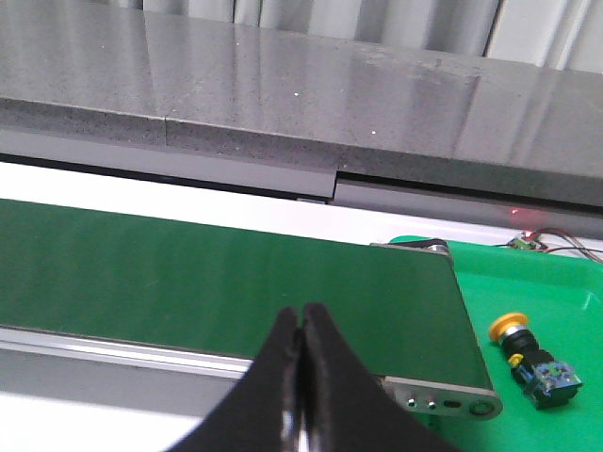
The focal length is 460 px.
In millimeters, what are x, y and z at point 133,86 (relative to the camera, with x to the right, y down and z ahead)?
(-228, -178, 646)

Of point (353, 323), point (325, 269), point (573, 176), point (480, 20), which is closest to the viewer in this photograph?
point (353, 323)

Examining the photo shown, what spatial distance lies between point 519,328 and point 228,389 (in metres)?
0.259

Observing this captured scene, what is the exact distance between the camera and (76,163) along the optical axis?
626 millimetres

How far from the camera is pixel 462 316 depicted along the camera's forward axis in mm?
369

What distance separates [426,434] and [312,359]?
0.028 metres

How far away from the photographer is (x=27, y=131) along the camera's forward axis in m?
0.600

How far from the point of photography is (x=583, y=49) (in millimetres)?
1039

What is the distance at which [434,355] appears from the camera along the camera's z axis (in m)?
0.333

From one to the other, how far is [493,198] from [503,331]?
239 mm

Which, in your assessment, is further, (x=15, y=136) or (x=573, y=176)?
(x=15, y=136)

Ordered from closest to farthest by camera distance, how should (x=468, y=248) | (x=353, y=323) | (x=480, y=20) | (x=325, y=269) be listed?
(x=353, y=323)
(x=325, y=269)
(x=468, y=248)
(x=480, y=20)

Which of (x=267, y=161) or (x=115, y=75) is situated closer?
(x=267, y=161)

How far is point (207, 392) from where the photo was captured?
1.206ft

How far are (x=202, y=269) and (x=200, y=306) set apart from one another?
4.2 centimetres

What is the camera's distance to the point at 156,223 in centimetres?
42.6

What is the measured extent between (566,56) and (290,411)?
3.941 feet

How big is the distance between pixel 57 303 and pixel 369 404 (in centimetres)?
32.3

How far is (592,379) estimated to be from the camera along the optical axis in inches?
16.42

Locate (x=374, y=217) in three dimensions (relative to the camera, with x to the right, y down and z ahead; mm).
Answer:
(100, 3, 611)

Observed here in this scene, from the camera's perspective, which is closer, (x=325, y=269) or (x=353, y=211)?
(x=325, y=269)

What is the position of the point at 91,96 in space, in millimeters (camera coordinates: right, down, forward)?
(-264, -151, 597)

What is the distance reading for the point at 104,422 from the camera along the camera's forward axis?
13.38 inches
